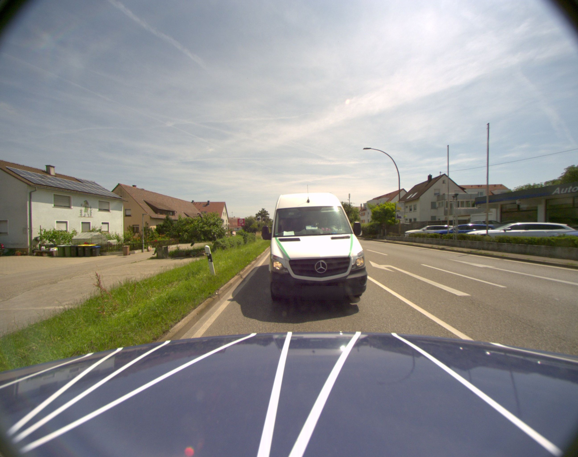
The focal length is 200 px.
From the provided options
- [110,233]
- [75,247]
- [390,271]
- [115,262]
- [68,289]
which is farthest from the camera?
[110,233]

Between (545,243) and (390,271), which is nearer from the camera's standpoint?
(390,271)

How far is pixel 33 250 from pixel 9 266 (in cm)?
643

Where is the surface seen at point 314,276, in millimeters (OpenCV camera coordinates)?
(437, 825, 3701)

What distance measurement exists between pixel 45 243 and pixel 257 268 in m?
24.3

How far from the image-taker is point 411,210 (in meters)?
45.2

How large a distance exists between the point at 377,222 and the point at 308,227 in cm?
2424

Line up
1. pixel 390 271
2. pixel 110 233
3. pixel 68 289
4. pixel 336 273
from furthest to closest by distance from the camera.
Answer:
pixel 110 233
pixel 68 289
pixel 390 271
pixel 336 273

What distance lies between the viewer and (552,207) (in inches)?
761

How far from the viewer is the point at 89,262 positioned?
16.1 m

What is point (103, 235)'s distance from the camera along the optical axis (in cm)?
2214

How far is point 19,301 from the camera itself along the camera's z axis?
679cm

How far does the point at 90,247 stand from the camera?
18.4m

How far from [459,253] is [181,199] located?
58.9m

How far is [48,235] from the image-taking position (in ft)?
64.4

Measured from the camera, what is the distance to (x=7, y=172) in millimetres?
18719

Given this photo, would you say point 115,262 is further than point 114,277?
Yes

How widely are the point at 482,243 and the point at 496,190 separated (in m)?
70.4

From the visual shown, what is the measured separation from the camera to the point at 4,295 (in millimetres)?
7616

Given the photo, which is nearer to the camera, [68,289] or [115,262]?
[68,289]

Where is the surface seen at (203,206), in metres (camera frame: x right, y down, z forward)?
(-30.45, -8.40, 71.22)

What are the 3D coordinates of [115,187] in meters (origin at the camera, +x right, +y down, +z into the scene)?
(-29.95, -7.35, 34.74)

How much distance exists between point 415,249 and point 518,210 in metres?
15.2
